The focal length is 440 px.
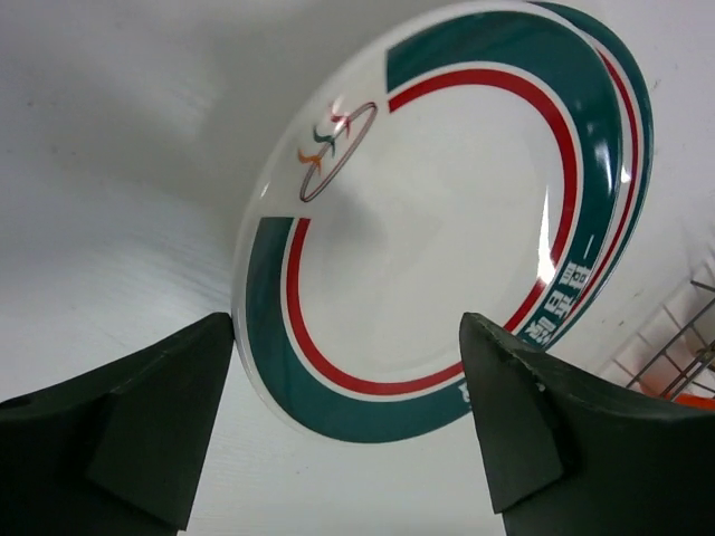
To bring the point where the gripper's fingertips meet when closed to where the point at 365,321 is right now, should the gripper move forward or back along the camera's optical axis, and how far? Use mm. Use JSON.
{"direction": "forward", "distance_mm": 49}

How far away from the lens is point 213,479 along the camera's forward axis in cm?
24.7

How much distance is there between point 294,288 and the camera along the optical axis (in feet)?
0.531

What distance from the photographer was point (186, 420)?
11.2 centimetres

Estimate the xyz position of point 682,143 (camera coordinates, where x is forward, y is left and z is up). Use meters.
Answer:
(0.266, -0.198, 0.080)

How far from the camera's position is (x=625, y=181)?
0.206 meters

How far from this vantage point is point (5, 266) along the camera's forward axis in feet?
0.503

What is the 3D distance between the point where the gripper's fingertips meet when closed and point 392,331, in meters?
0.062

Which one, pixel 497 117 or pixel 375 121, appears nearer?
pixel 375 121

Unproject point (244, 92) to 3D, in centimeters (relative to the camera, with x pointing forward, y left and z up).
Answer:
(15.6, 4.2, 6.6)

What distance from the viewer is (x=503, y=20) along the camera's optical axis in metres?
0.140

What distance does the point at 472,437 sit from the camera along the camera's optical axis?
33.3 centimetres

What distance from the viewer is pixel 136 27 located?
0.135m

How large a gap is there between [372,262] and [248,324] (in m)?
0.064

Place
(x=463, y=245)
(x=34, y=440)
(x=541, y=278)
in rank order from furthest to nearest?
1. (x=541, y=278)
2. (x=463, y=245)
3. (x=34, y=440)

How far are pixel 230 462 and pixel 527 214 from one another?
0.685 feet

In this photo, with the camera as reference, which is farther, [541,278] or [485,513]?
[485,513]

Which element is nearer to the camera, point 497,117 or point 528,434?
point 528,434

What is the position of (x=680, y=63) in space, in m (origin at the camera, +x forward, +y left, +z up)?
(0.234, -0.173, 0.114)

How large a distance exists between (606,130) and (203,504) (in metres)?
0.287

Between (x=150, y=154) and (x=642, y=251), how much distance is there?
31.4cm

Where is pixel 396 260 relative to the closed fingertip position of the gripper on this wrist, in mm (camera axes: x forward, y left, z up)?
(45, -22, 22)

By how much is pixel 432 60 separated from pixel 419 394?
14.8 cm

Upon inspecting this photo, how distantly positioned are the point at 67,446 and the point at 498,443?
9.3 cm

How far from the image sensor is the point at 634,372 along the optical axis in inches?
15.18

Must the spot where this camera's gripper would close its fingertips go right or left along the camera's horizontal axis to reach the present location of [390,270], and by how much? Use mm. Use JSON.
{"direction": "right", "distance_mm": 19}

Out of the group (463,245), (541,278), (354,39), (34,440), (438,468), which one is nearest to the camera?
(34,440)
